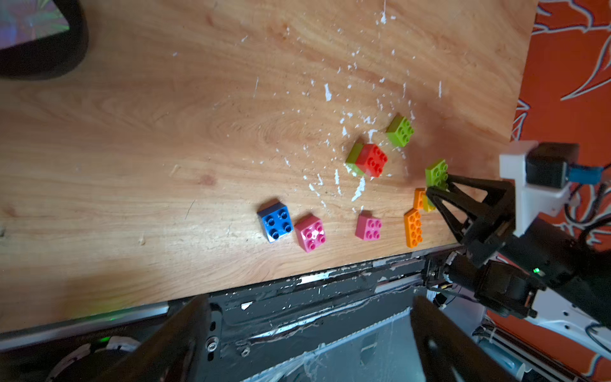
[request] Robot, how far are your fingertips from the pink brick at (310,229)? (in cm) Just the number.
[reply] 17.2
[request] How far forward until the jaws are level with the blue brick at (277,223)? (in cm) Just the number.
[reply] 13.6
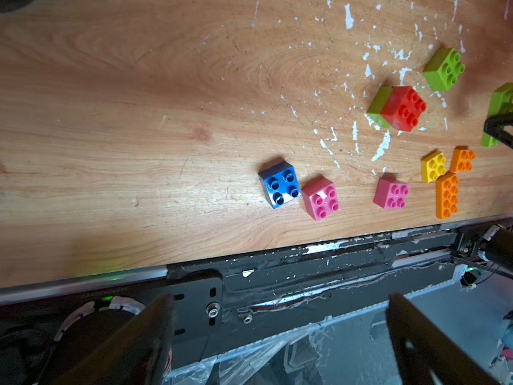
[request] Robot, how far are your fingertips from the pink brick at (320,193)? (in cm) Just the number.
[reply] 15.5
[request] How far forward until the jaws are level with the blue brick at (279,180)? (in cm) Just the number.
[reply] 13.0
